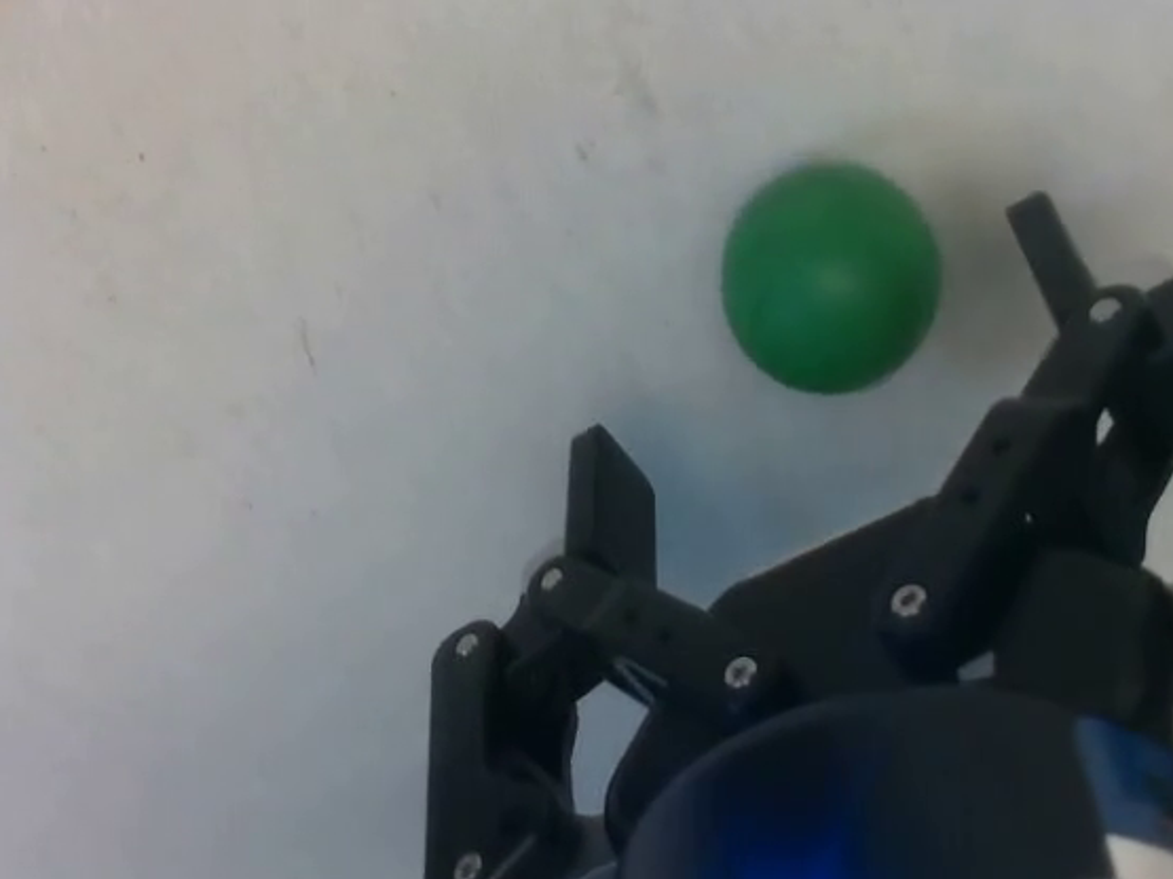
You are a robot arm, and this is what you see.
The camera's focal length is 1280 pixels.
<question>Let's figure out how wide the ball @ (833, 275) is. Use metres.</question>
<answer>around 0.042 metres</answer>
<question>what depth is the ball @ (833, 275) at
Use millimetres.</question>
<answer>around 233 millimetres</answer>
